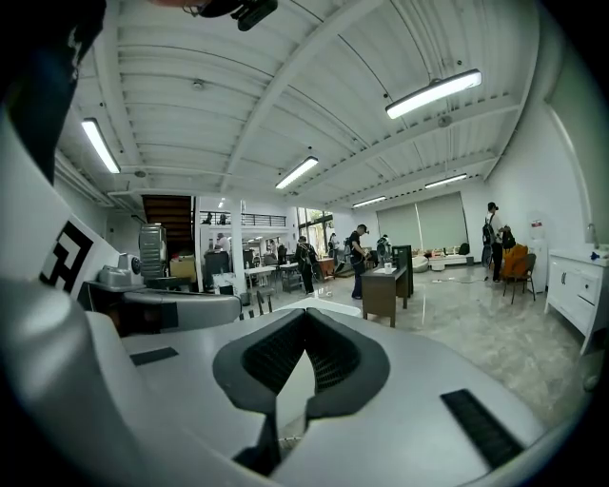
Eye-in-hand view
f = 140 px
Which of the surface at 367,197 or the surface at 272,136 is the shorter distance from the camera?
surface at 272,136
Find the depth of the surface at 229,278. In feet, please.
8.9
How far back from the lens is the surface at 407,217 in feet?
14.1
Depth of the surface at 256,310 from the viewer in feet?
8.9
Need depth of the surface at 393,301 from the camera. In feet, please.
5.0
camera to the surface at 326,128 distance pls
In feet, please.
6.0
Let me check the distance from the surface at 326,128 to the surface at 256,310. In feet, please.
11.5
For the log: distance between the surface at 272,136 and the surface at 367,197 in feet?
12.0
